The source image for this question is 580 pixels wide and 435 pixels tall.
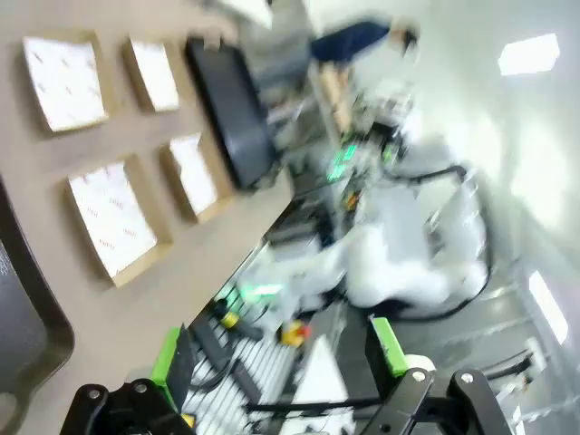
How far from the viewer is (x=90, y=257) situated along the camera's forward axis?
1.137 feet

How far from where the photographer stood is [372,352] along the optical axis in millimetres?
122

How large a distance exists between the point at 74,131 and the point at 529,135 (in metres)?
3.378

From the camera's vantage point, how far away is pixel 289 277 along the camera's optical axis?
0.935m

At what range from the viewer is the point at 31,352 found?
237 mm

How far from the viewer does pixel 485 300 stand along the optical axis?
3.419 metres

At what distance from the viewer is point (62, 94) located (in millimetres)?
336

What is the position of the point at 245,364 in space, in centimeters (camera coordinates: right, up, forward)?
(-11.8, -38.3, 81.7)

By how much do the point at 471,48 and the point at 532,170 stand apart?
163.6cm

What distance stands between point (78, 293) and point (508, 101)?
367.1 cm

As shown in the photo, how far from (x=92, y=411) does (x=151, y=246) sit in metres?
0.406

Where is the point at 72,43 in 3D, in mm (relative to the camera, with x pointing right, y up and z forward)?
(-317, 260, 351)

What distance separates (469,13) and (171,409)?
13.255 ft

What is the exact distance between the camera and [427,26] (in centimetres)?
366.5

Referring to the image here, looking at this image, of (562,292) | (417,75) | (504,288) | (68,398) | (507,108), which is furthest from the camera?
(417,75)

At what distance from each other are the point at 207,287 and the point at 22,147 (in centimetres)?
37.3

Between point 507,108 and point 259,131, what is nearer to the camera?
point 259,131

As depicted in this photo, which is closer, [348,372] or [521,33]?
[521,33]

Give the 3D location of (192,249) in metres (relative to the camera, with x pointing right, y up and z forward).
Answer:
(-0.164, -0.048, 0.539)

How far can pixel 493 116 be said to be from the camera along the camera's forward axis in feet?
10.392

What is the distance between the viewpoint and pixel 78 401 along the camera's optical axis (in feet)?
0.249

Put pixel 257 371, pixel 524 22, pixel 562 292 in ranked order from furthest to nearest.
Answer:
pixel 562 292 → pixel 524 22 → pixel 257 371

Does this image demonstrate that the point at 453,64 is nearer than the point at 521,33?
No
